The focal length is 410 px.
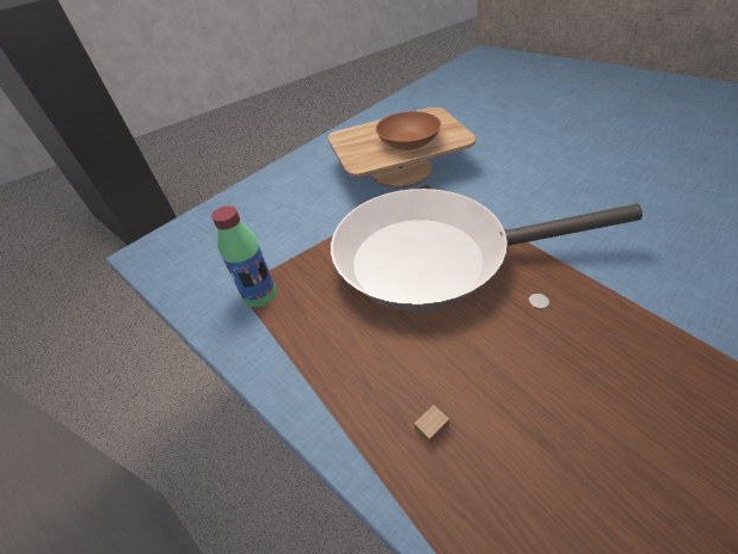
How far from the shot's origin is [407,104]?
3.222 feet

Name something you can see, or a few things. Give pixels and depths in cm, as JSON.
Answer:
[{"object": "block", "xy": [431, 424], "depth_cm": 41.1}, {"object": "bottle", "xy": [243, 258], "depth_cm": 50.8}, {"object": "pan", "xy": [437, 246], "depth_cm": 61.2}, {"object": "bowl", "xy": [409, 129], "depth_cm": 72.9}]

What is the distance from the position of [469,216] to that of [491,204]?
0.08m

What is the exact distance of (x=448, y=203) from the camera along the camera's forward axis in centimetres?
63.9

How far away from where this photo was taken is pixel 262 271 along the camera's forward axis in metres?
0.54

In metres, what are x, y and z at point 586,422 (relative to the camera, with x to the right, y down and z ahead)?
(0.219, 0.146, 0.411)

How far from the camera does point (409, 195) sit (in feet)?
2.14

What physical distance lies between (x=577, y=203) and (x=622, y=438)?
0.39 meters

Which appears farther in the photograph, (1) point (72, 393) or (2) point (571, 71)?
(1) point (72, 393)

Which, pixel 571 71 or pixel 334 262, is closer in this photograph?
pixel 334 262

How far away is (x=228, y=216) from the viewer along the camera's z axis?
1.573 ft

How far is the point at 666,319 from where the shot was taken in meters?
0.49

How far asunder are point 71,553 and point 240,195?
0.57m

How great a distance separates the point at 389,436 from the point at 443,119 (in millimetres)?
575

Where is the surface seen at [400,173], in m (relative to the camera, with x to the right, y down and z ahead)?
(0.058, -0.191, 0.756)

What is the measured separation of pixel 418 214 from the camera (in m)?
0.66

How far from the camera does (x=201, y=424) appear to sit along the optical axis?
1.18m
